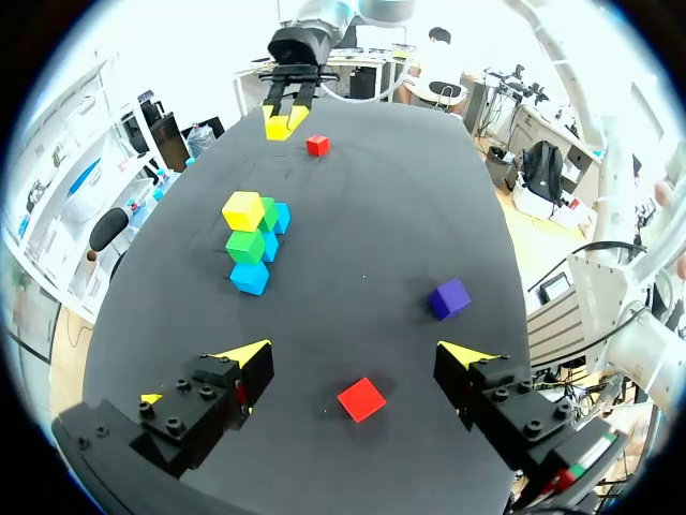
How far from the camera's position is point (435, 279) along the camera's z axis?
10.14 inches

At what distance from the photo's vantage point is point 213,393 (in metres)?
0.053

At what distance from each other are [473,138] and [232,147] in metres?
2.521

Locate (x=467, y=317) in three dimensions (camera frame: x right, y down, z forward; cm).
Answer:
(13.2, 6.3, 23.1)

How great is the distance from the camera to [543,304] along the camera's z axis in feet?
3.353

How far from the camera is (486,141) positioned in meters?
2.013

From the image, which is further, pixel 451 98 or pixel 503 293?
pixel 451 98

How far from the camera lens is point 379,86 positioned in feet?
5.932

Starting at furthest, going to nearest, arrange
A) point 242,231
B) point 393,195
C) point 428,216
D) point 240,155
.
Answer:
point 240,155
point 393,195
point 428,216
point 242,231

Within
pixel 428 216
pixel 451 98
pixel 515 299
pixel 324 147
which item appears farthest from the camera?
pixel 451 98

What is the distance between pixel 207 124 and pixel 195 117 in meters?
0.440

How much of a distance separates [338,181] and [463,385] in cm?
33.9

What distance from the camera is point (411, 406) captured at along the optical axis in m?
0.182

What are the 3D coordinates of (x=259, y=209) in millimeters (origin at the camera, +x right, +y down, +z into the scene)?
(-98, -55, 218)

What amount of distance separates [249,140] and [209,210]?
251 millimetres

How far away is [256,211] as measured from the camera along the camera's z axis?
0.697 feet

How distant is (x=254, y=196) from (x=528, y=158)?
1907 mm

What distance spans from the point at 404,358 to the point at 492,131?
2867 mm

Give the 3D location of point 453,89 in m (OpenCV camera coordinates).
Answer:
(0.878, -1.511, 1.396)

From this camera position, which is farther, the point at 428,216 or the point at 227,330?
the point at 428,216

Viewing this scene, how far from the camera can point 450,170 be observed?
0.385m

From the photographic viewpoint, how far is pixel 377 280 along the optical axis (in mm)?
257

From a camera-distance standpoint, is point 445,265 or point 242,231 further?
point 445,265
